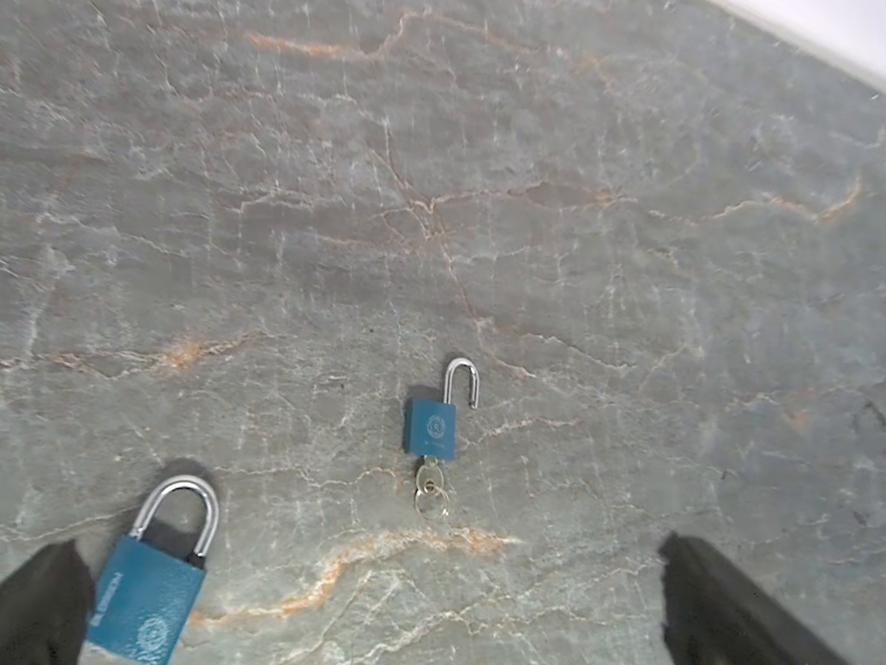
The key near (429, 487) and the larger blue padlock near (147, 599) differ in distance from the gripper's fingertips, and the closer object is the larger blue padlock.
To place the small blue padlock near (433, 427) at the larger blue padlock near (147, 599), the robot would have to move it horizontally to the left in the image.
